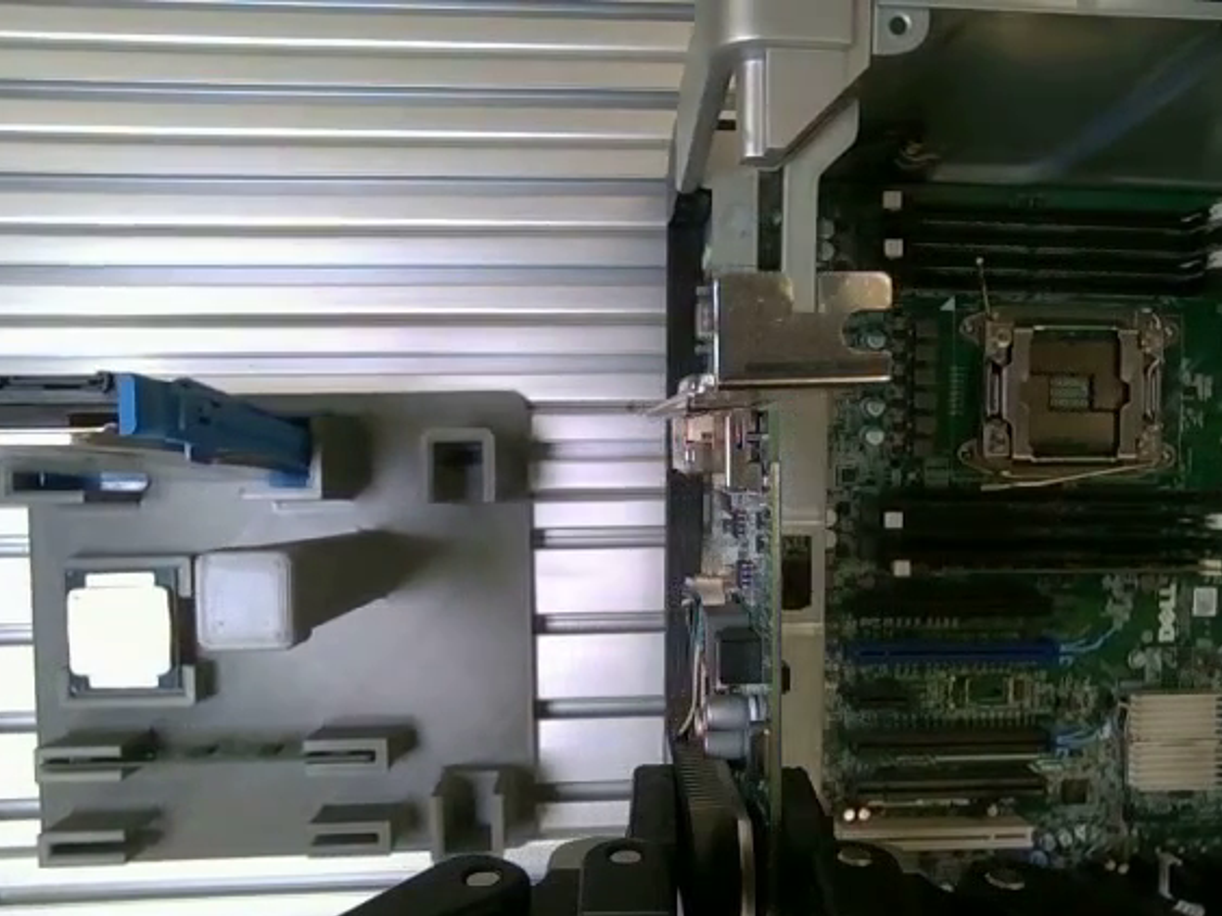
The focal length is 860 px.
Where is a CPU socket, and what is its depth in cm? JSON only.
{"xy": [1073, 378], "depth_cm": 37.9}
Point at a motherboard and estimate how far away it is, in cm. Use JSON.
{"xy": [1090, 563], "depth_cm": 38.2}
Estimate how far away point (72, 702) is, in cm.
36.2
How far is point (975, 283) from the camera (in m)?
0.376
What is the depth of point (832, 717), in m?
0.380
